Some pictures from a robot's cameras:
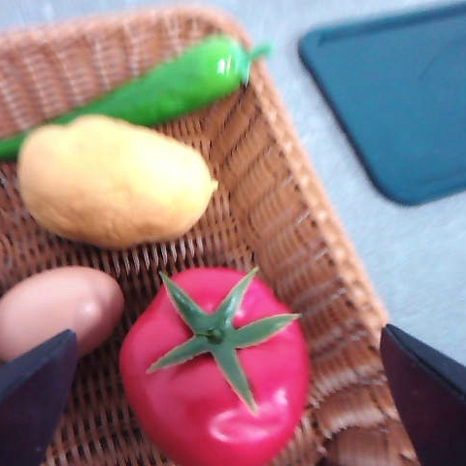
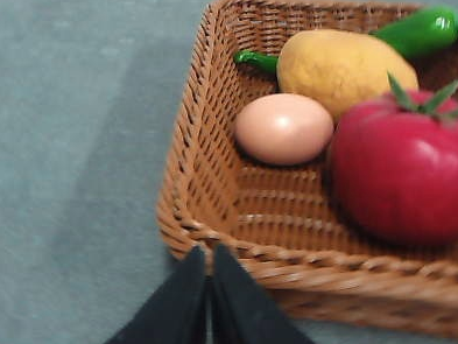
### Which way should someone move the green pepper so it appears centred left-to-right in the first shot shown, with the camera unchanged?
Right

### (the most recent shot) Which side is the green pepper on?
Right

